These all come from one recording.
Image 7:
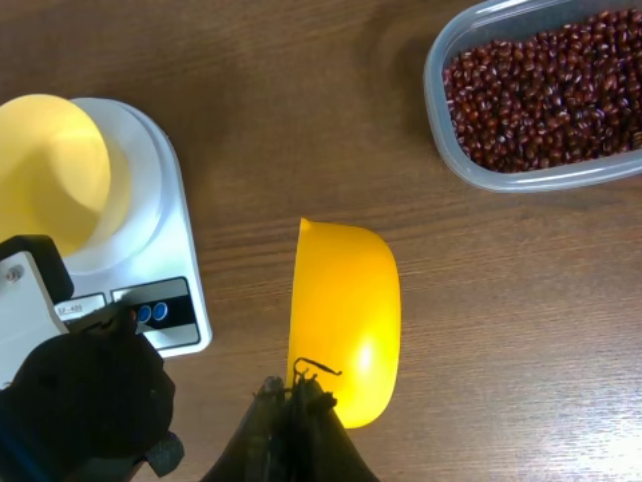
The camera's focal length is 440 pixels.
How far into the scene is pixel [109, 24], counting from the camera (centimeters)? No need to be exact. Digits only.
38
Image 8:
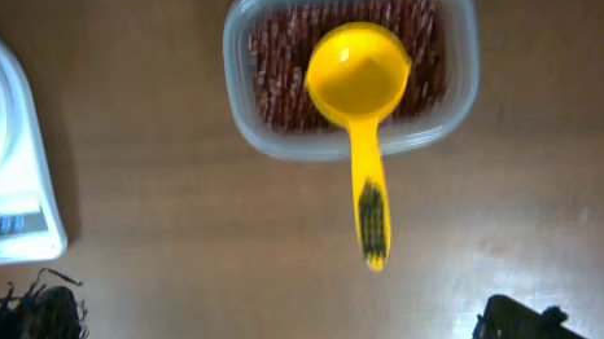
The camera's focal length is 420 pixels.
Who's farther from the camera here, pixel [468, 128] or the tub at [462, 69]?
pixel [468, 128]
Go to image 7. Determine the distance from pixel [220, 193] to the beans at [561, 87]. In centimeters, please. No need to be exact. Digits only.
26
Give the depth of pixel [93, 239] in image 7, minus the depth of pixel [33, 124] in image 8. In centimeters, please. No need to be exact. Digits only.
-6
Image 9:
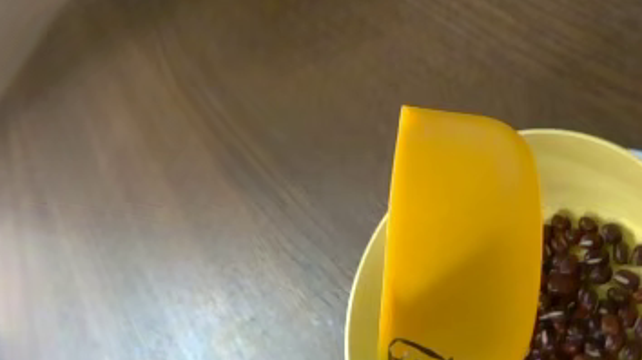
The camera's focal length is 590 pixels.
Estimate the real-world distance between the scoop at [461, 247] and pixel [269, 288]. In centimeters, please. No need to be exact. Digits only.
26
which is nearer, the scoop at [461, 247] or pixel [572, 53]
scoop at [461, 247]
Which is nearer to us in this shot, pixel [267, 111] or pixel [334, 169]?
pixel [334, 169]
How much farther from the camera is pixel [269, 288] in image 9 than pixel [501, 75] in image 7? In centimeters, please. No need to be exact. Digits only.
7
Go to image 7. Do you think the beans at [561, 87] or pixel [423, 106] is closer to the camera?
beans at [561, 87]
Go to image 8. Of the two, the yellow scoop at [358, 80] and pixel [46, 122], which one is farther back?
pixel [46, 122]
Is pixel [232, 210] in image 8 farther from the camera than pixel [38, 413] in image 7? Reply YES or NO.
YES.
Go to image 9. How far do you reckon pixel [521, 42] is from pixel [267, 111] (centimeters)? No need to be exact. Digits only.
20
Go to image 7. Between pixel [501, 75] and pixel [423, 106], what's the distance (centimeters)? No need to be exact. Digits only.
6
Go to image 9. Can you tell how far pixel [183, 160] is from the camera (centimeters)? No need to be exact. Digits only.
49
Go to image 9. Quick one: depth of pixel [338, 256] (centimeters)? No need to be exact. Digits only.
34
